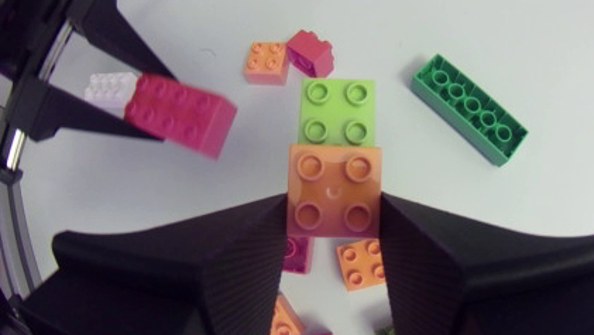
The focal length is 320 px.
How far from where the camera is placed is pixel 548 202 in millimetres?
194

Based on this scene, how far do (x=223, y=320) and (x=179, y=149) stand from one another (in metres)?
0.233

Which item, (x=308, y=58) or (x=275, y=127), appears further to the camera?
(x=275, y=127)

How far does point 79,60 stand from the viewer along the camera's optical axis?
13.13 inches

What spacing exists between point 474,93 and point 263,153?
0.557 ft

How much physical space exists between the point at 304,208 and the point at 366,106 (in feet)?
0.168

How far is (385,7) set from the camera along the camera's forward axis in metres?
0.266

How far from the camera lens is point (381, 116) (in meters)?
0.239

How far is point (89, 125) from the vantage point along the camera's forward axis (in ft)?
0.477

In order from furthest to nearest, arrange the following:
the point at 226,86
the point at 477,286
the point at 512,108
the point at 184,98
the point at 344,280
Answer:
the point at 226,86 → the point at 512,108 → the point at 344,280 → the point at 184,98 → the point at 477,286

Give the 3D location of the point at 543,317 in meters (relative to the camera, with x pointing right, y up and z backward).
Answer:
(0.032, -0.023, -0.031)

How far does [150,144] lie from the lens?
10.73 inches

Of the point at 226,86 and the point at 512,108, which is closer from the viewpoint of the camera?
the point at 512,108

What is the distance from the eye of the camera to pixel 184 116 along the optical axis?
0.151 meters

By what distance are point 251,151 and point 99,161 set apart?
16.7 cm

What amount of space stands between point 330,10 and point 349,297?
9.71 inches

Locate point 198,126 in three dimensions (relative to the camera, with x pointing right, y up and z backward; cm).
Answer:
(-4.8, 1.8, -14.9)

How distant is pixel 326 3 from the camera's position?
27.8cm

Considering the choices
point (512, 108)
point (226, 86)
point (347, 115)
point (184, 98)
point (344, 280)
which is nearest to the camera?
point (347, 115)

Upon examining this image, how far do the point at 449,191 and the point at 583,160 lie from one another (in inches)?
5.22

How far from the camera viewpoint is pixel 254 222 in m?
0.074

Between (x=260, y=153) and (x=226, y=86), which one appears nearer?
(x=260, y=153)

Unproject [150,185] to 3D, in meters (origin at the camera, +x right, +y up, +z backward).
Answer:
(-0.129, -0.020, -0.262)
